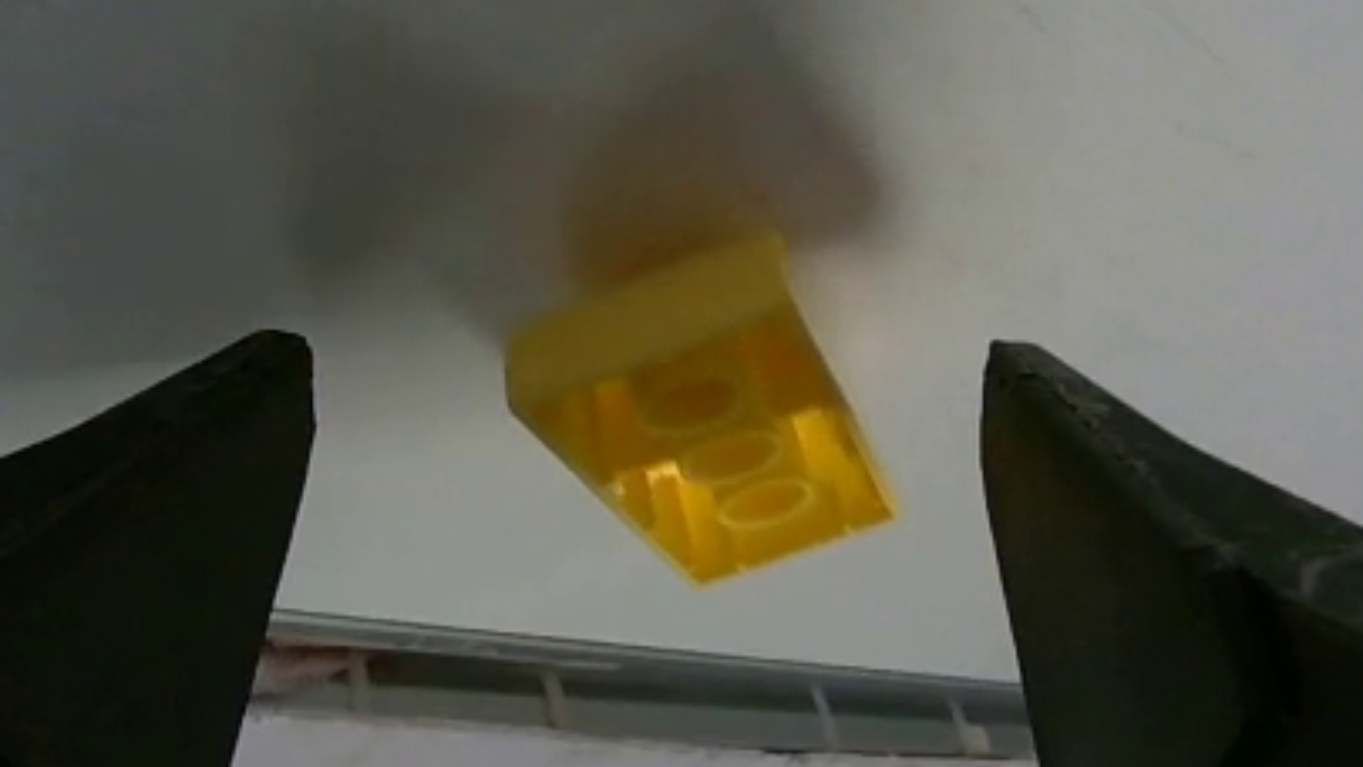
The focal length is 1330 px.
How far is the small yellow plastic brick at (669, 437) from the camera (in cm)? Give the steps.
Actual size ≈ 3.1 cm
Endpoints: (579, 475), (828, 372)
Apparent size = √((828 − 579)² + (475 − 372)²) = 269 px
Distance from the camera = focal length × actual size ÷ apparent size = 1330 × 3.1 ÷ 269 = 15.3 cm
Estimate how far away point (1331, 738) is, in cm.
6.7
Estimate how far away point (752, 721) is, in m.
0.338
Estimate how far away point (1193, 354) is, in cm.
21.8
